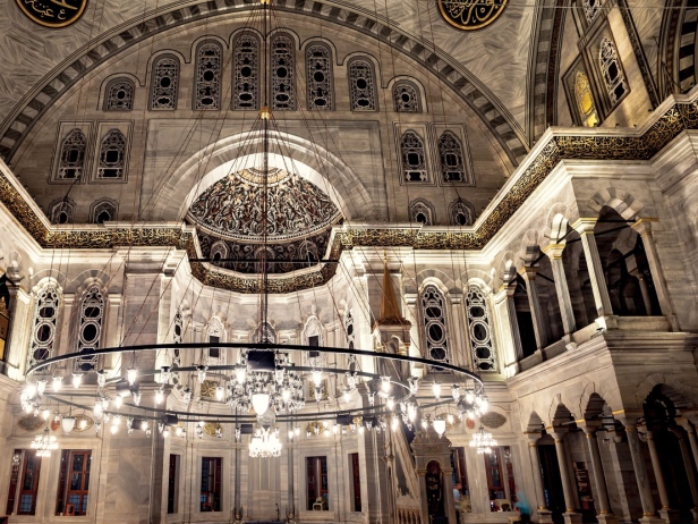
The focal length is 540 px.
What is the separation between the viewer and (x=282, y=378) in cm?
904

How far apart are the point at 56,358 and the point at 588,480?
14.5 m

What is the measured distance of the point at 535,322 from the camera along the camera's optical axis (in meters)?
14.5

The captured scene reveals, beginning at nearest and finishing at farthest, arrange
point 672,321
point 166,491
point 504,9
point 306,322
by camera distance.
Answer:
point 672,321
point 166,491
point 504,9
point 306,322

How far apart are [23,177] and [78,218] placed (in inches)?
88.5

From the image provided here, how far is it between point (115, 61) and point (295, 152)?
21.8 ft

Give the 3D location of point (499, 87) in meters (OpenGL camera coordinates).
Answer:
(4.52, 5.41, -17.71)

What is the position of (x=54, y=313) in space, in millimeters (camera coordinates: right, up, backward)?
(-8321, -1458, -14305)

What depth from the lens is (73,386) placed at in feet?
44.0

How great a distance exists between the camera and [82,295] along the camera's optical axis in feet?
47.3

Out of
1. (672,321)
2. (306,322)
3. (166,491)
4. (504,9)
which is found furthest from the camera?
(306,322)

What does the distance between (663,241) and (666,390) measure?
2.98 meters

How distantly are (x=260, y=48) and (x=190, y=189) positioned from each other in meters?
5.63

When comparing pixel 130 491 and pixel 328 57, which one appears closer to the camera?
pixel 130 491

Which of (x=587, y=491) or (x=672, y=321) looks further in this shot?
(x=587, y=491)

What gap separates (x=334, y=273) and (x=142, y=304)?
7.30 meters

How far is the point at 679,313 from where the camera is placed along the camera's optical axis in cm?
1146

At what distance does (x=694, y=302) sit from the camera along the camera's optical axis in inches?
455

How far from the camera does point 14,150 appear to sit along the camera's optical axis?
1510cm

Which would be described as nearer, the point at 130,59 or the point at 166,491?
the point at 166,491

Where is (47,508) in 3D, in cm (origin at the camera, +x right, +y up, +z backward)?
(-763, -623, -1274)

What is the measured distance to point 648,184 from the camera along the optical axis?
12475 millimetres

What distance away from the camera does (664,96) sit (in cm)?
1259
